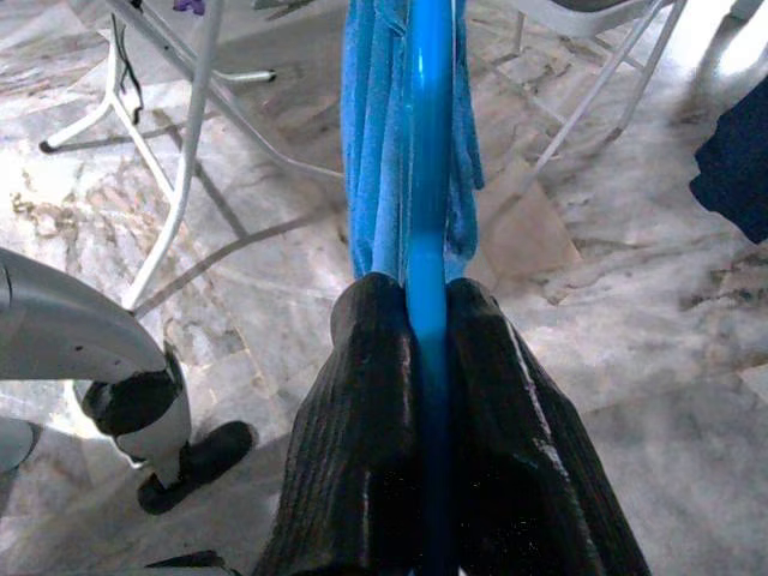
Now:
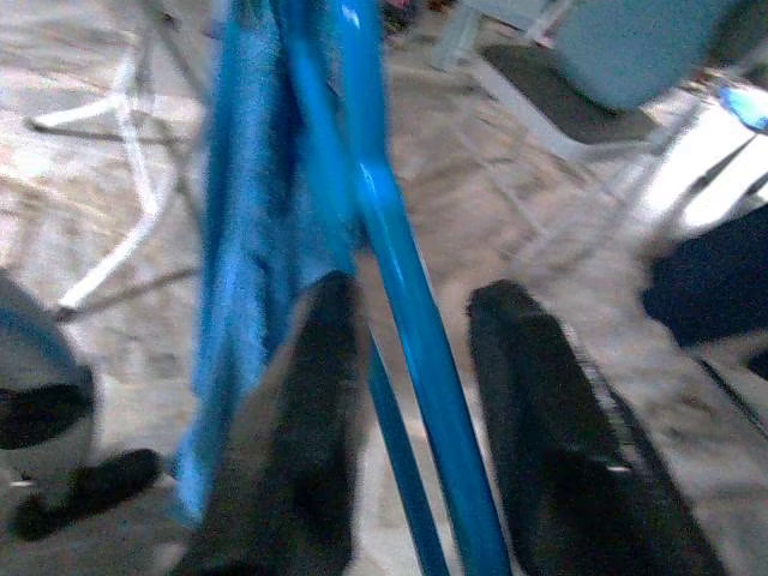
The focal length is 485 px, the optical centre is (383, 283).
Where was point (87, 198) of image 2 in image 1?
[114, 204]
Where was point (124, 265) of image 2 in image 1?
[165, 258]
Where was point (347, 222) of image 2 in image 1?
moved
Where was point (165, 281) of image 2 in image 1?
[205, 264]
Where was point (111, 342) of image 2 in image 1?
[175, 331]
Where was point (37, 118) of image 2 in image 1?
[47, 139]
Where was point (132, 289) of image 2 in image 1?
[179, 279]
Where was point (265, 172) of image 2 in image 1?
moved
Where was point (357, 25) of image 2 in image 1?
moved
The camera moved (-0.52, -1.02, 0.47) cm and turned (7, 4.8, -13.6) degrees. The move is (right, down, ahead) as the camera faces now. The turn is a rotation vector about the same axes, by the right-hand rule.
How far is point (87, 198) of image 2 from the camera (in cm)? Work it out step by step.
In image 1: (114, 204)
Lens distortion: small
With the camera's turn undone = (114, 204) rotated by (-7, -4.8, 13.6) degrees = (85, 194)
Parallax in y = 194 - 198 = -4 px, too small to triangulate
Estimated depth ≈ 104.7 cm
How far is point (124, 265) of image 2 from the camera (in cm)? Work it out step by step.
In image 1: (165, 258)
Lens distortion: small
With the camera's turn undone = (165, 258) rotated by (-7, -4.8, 13.6) degrees = (121, 260)
Parallax in y = 260 - 265 = -5 px, too small to triangulate
Estimated depth ≈ 96.1 cm
